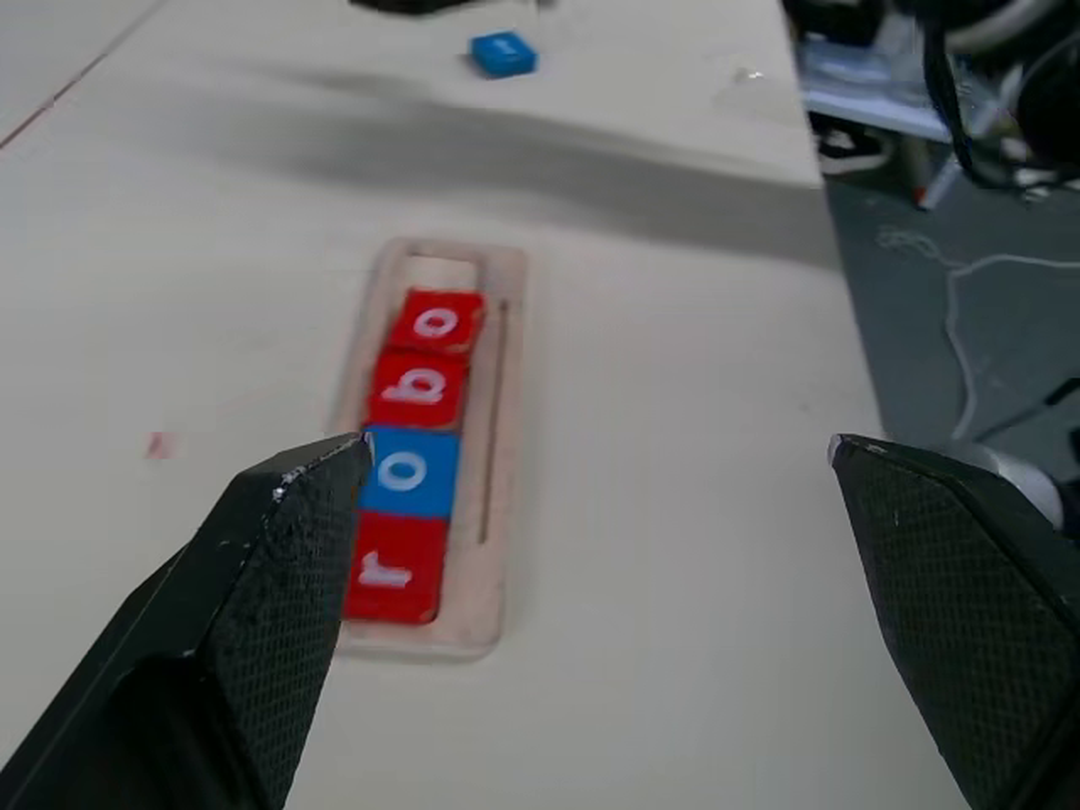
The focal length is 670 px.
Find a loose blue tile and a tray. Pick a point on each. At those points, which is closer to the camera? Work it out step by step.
Loose blue tile: at (502, 51), depth ≈ 35.8 cm
Tray: at (498, 559), depth ≈ 19.8 cm
Depths: 19.8 < 35.8
Closer to the camera: tray
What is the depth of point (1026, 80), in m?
0.270
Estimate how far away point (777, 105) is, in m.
0.396
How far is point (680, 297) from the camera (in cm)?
28.2
